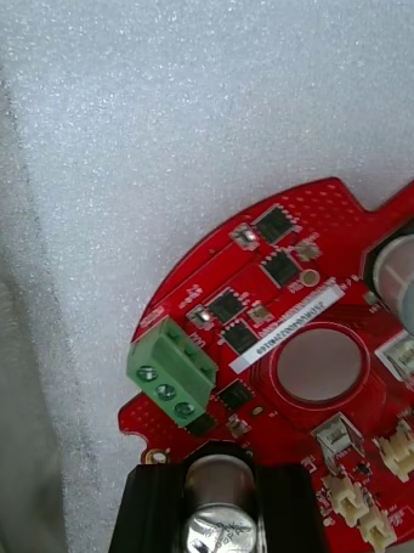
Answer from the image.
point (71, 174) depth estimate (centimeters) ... 9.9
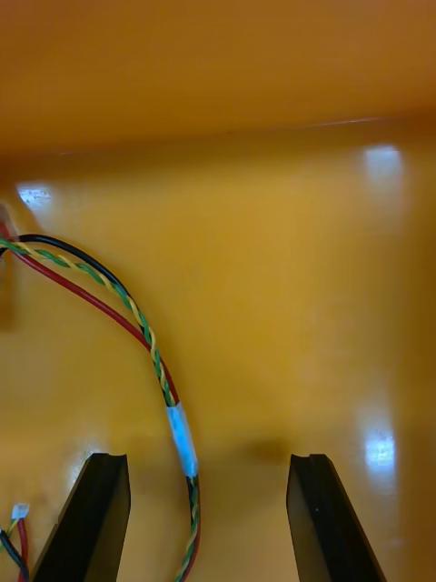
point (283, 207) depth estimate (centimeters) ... 9.4
